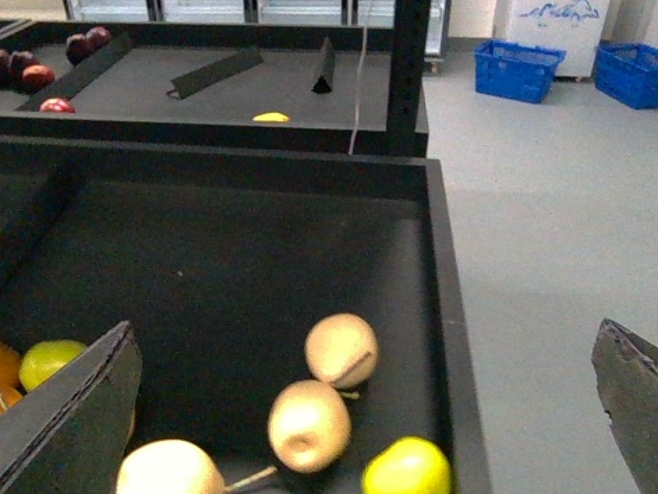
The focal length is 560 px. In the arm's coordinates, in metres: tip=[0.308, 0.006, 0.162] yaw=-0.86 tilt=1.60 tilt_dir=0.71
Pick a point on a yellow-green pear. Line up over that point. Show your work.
Yellow-green pear: at (409, 484)
Where the gripper would land: below the picture
Error right in the picture ≈ 0.061 m
Error up in the picture ≈ 0.203 m
Picture right, in the arm's axes = (cos(yaw), sin(yaw)) = (cos(-0.86), sin(-0.86)) = (0.652, -0.758)
Picture up, in the arm's axes = (-sin(yaw), cos(yaw)) = (0.758, 0.652)
Move = error right · picture right + error up · picture up = 0.061 · (0.652, -0.758) + 0.203 · (0.758, 0.652) = (0.194, 0.086) m
Goal = tip + move = (0.308, 0.006) + (0.194, 0.086) = (0.502, 0.092) m
Length of the move = √(0.194² + 0.086²) = 0.212 m
Lined up before moving (within 0.02 m)? 0.212 ≥ 0.02, so no
